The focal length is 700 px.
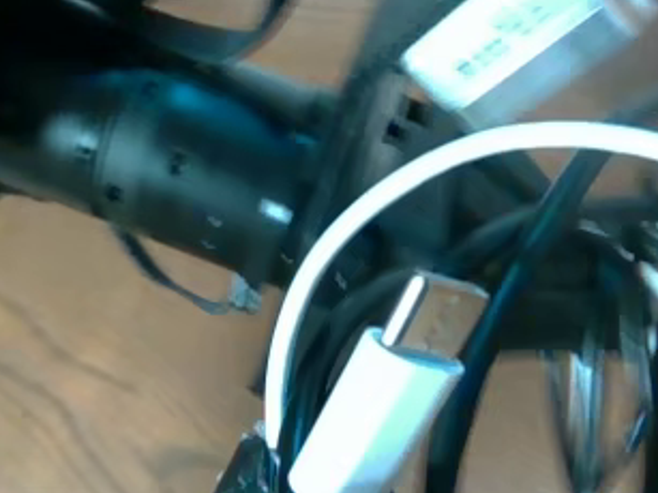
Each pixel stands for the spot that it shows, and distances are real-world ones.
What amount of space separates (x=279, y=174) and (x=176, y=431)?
0.412m

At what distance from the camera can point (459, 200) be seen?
6.60 inches

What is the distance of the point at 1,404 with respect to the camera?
68.9cm

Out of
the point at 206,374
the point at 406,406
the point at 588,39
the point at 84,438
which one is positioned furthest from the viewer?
the point at 84,438

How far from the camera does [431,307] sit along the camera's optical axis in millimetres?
78

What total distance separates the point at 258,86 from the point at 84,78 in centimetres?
4.5

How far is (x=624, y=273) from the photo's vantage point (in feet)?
0.644

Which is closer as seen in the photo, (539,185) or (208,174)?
(208,174)

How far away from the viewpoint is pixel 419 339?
77 mm

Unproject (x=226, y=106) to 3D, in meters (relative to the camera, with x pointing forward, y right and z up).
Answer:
(0.177, -0.026, 0.036)

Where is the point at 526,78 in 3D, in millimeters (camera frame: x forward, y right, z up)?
(150, 41, 36)

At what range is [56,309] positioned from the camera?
2.298 feet

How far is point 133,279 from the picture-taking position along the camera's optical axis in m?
0.648

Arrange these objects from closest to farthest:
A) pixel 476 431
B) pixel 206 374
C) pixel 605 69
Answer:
pixel 476 431 < pixel 605 69 < pixel 206 374

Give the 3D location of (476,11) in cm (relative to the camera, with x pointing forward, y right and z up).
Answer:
(13.9, 2.9, 4.6)

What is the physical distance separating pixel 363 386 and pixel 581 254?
13.3 cm

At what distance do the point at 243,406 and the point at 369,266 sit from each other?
1.250 ft

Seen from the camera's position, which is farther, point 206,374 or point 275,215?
point 206,374

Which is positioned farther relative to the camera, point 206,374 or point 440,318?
point 206,374

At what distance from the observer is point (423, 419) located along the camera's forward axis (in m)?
0.074

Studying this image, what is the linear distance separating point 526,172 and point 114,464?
1.564 ft

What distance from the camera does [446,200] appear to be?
163 mm

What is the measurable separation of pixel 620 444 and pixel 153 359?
37.6cm
